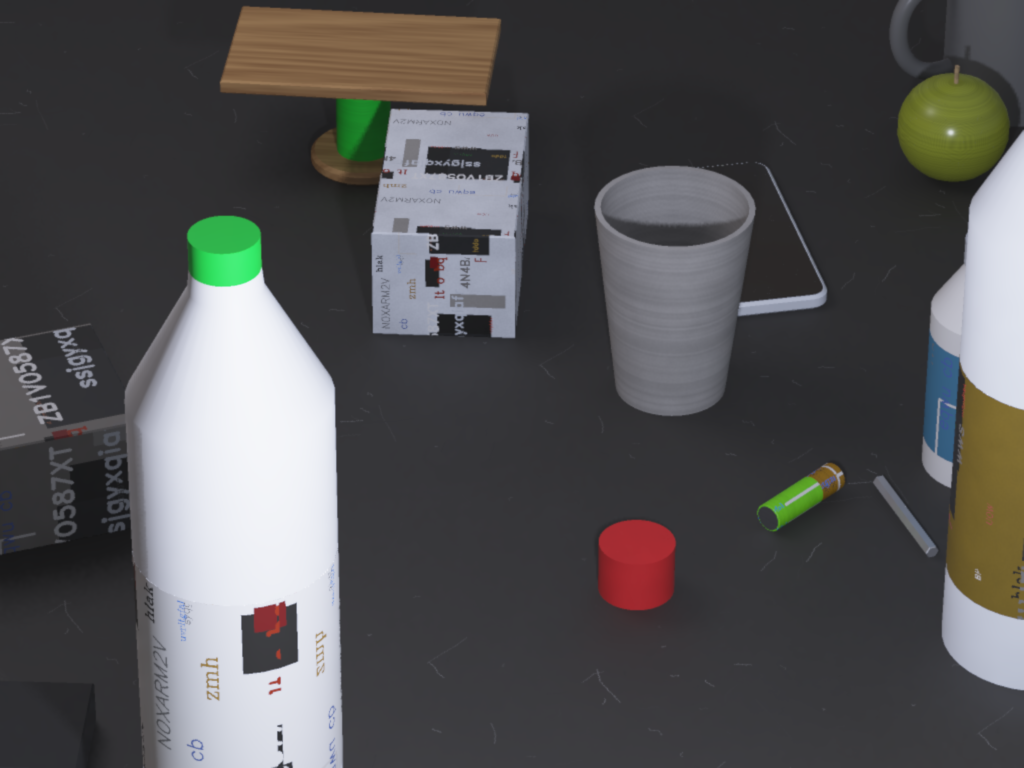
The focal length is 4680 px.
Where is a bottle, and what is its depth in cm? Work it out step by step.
Pixel: (234, 524)
Opposite edges: (129, 495), (336, 490)
Span in pixels = √((336 − 129)² + (495 − 490)²) = 207 px
Actual span ≈ 8.7 cm
Depth = focal length × actual span ÷ span in pixels = 4680 × 8.7 ÷ 207 = 196.7 cm
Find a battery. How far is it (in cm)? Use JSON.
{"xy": [801, 497], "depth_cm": 228.2}
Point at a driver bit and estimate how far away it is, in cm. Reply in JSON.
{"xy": [905, 516], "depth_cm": 228.0}
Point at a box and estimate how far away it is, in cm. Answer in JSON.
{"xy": [450, 224], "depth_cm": 239.7}
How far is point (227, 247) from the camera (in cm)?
190.8
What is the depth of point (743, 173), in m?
2.545
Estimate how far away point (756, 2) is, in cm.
272.1
